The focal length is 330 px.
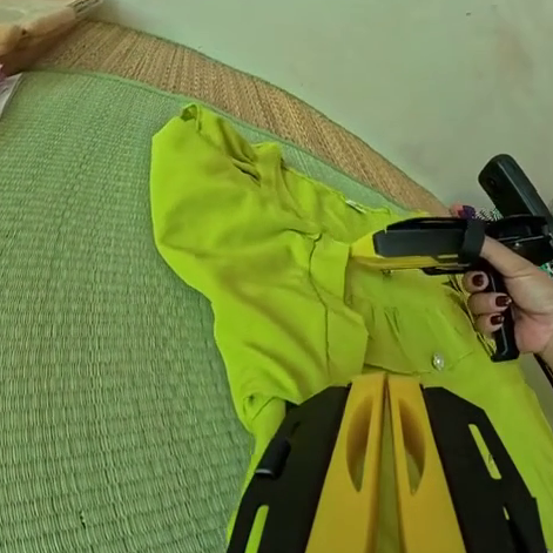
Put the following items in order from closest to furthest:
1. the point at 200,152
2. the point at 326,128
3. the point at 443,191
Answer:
the point at 200,152 → the point at 326,128 → the point at 443,191

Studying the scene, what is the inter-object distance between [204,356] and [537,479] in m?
0.443

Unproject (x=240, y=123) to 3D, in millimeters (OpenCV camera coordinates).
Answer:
(-62, -219, 476)

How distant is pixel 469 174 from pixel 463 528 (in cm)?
121.7

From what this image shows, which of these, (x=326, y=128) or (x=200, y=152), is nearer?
(x=200, y=152)

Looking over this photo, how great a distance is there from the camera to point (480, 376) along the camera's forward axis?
1.221 ft

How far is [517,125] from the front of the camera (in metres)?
0.868

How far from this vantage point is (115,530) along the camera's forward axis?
0.364 feet

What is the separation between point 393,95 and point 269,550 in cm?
93.8

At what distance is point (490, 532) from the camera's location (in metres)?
0.043

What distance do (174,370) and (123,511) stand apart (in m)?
0.081

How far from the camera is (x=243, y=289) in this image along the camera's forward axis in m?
0.221

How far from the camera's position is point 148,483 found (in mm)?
133

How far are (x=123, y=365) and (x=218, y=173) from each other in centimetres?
18.9

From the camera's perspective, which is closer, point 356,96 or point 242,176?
point 242,176

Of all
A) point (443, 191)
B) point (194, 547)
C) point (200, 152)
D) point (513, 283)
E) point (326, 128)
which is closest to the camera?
point (194, 547)

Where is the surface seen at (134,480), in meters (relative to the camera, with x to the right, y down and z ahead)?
(-0.073, 0.085, 0.131)

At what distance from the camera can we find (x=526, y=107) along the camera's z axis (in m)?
0.814

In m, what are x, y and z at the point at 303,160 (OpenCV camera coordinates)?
(0.032, -0.178, 0.512)

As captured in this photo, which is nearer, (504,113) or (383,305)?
(383,305)

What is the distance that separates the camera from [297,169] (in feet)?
1.555

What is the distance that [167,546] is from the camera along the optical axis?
4.46 inches

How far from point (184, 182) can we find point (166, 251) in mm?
72
